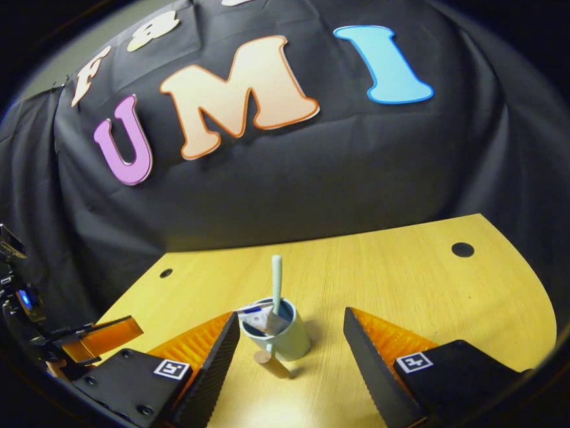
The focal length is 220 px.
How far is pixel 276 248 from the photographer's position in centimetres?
56.0

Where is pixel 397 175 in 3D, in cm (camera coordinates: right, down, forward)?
(25.5, -10.2, 42.5)

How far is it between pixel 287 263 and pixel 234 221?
20.5 centimetres

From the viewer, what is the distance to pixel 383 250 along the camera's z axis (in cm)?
40.8

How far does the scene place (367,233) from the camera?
1.617ft

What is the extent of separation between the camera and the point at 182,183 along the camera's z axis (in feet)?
1.80

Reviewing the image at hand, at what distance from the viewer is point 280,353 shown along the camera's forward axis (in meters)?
0.21

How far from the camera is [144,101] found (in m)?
0.44

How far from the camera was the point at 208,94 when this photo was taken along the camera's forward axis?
42.9 centimetres

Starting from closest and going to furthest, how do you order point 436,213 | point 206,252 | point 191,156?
point 436,213, point 191,156, point 206,252

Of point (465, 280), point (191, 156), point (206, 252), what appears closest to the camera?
point (465, 280)

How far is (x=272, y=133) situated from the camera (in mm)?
454

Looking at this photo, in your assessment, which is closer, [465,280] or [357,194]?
[465,280]

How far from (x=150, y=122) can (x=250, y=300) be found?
606 millimetres

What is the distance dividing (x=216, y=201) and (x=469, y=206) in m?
0.69

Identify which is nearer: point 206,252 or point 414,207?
point 414,207

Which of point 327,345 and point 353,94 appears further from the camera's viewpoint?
point 353,94

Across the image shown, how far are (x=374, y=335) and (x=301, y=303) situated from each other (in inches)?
10.84

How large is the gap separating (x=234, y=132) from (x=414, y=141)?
0.42 metres

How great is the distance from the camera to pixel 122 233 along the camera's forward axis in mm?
663

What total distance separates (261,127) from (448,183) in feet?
1.56

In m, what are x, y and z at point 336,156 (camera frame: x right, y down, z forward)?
(0.114, -0.145, 0.444)

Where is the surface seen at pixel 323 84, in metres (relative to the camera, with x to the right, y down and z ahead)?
(0.083, -0.331, 0.386)
